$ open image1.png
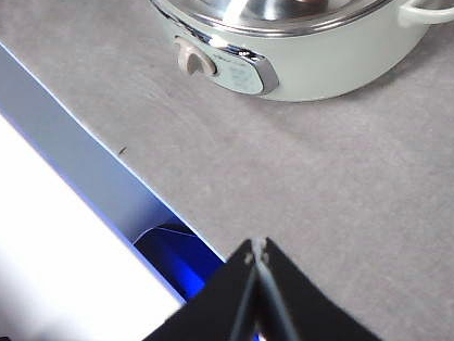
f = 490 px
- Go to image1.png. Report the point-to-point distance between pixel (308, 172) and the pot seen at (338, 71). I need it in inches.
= 3.9
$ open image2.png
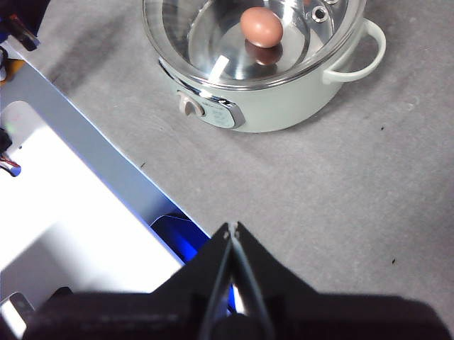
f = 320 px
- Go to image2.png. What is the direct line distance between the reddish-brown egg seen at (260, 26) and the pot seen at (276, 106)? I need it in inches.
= 4.2
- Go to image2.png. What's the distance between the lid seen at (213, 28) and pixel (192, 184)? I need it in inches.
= 8.8
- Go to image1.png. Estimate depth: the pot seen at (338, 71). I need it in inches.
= 14.2
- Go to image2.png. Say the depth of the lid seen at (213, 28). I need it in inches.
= 17.9
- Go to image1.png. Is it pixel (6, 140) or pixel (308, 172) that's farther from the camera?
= pixel (6, 140)
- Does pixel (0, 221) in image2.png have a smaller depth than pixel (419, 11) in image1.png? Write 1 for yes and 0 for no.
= 0
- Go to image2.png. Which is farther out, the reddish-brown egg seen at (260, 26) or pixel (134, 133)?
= pixel (134, 133)
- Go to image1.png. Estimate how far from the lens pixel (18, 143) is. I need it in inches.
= 19.7
